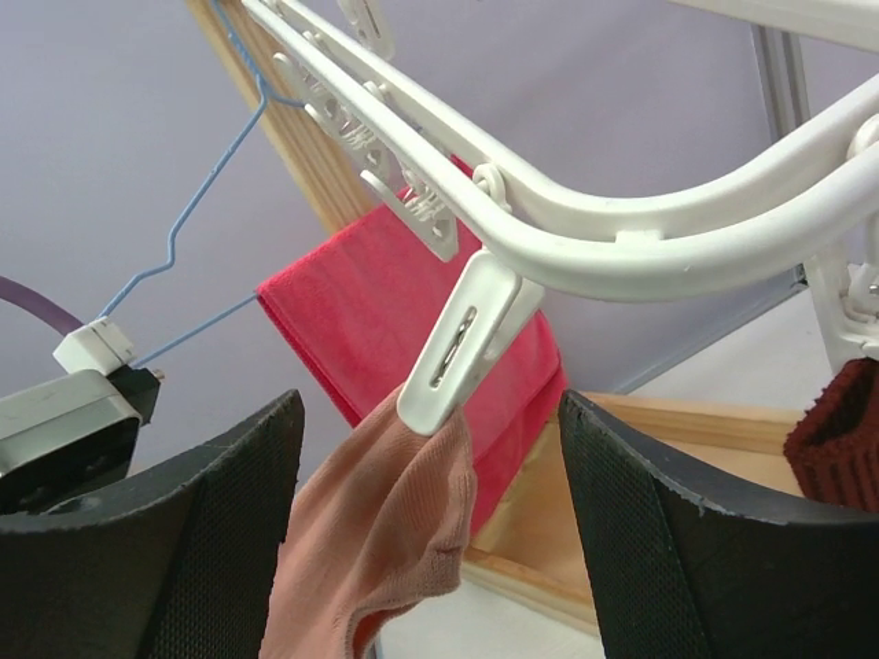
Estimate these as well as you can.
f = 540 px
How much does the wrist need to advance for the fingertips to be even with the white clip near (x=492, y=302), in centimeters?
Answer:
0.9 centimeters.
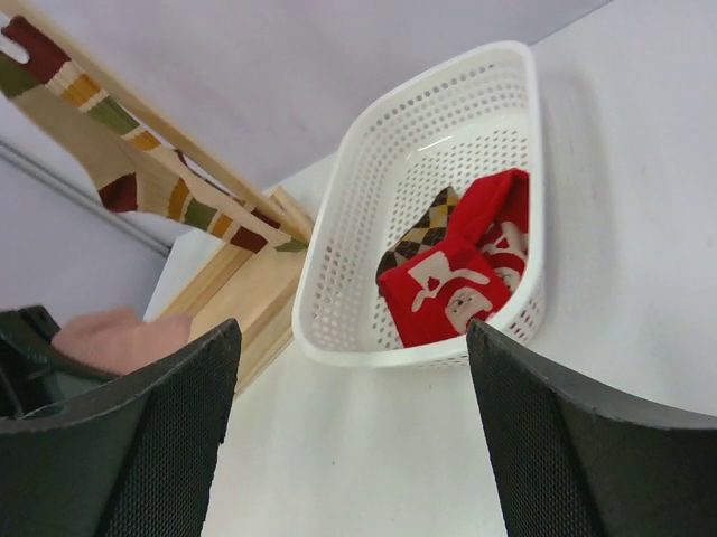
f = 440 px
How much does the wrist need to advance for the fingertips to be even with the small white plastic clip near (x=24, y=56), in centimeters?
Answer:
30.7 centimeters.
